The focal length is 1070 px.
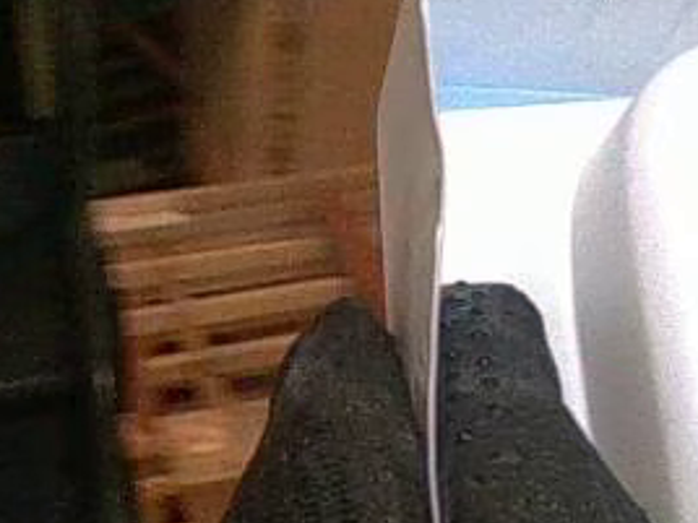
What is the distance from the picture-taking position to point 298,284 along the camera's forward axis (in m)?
0.65

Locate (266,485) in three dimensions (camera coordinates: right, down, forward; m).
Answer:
(-0.005, 0.014, 0.068)

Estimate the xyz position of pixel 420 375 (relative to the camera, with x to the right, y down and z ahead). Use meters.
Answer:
(0.005, 0.009, 0.079)

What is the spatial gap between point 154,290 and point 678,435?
0.56 meters

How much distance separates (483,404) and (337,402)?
11 millimetres

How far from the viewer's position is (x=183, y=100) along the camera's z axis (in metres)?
0.81

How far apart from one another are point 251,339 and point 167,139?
23.4cm

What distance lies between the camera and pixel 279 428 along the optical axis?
0.07 meters

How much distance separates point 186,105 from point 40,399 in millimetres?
273

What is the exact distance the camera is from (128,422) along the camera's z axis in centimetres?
79.6

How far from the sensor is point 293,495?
0.07 m

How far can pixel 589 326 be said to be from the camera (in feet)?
0.41

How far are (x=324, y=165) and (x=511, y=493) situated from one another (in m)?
0.76

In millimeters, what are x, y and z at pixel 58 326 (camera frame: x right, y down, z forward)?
(-256, 57, 919)

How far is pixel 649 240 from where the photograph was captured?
0.386 ft

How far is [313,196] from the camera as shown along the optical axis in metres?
0.74

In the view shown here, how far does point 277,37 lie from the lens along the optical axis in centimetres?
75.2
